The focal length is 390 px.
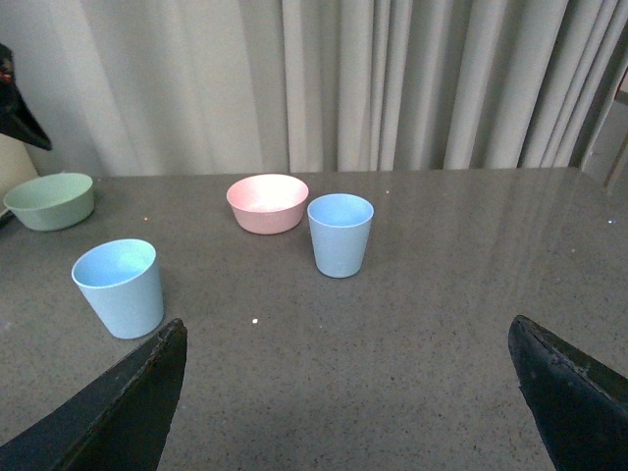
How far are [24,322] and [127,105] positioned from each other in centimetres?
40.1

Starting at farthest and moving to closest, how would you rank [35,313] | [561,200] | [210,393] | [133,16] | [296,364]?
[561,200], [133,16], [35,313], [296,364], [210,393]

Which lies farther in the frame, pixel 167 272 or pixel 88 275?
pixel 167 272

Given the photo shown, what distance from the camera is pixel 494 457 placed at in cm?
29.3

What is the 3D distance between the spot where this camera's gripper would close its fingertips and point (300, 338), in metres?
0.305

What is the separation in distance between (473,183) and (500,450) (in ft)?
1.617

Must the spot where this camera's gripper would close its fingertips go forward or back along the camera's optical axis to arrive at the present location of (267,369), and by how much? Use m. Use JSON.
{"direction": "forward", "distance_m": 0.262}

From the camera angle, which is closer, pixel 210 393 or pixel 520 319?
pixel 520 319

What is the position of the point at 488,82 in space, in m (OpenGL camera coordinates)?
(0.293, 0.265, -0.654)

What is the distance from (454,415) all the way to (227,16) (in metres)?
0.602

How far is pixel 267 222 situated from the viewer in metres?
0.538

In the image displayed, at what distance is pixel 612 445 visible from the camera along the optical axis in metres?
0.070

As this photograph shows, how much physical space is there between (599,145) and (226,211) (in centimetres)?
66.9

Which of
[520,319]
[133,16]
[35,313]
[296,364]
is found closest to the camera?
[520,319]

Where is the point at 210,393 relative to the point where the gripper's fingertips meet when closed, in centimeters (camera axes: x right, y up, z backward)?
(-9.9, -11.3, -24.1)

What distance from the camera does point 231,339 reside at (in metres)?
0.394

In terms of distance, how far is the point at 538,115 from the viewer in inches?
26.86

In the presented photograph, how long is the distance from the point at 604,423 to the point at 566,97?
0.745 meters

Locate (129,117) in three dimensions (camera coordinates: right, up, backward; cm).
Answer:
(-32.1, 21.3, -67.2)

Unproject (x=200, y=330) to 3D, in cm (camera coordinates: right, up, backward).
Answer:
(-11.8, -9.3, -40.5)

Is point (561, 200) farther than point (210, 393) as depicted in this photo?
Yes

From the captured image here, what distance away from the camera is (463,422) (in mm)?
318

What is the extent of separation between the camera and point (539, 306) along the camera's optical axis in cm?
42.9

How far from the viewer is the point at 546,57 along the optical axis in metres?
0.609

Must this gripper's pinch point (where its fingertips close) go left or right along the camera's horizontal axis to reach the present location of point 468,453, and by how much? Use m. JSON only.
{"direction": "right", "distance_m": 0.110}

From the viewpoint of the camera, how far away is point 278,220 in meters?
0.539

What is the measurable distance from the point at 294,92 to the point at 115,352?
1.542 ft
